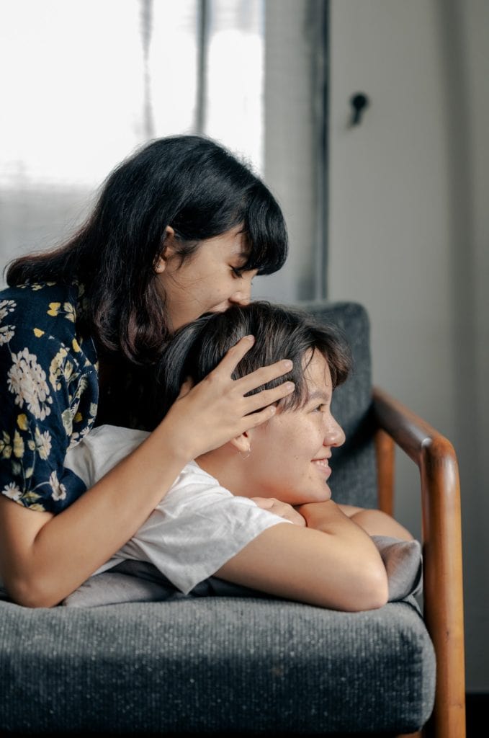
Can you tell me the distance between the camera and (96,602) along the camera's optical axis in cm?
94

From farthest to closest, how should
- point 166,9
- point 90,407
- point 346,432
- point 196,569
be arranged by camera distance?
point 166,9 → point 346,432 → point 90,407 → point 196,569

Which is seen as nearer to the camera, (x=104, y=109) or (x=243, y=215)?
(x=243, y=215)

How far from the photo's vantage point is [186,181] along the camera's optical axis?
44.6 inches

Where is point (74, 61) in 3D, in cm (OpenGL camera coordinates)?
(-37, 67, -175)

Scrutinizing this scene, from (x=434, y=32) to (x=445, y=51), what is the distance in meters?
0.05

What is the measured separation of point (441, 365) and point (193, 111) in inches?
31.3

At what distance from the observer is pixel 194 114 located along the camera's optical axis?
5.79 feet

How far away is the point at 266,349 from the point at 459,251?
0.91 metres

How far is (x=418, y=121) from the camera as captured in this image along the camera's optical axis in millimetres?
1808

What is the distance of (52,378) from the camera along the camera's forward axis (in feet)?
3.26

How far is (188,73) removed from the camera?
176cm

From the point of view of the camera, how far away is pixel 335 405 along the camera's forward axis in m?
1.49

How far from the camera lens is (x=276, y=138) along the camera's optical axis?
1771mm

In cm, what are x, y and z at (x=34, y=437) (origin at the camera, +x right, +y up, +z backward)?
(-25, -8, -95)

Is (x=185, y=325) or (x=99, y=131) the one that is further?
(x=99, y=131)

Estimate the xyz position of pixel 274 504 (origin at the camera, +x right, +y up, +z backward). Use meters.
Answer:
(0.04, -0.18, -1.06)

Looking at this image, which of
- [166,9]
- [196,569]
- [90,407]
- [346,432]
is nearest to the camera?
[196,569]

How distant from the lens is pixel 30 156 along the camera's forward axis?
1765 mm

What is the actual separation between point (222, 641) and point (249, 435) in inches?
11.3

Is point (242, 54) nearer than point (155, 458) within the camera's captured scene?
No

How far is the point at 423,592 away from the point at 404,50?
128cm

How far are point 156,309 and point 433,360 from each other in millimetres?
880
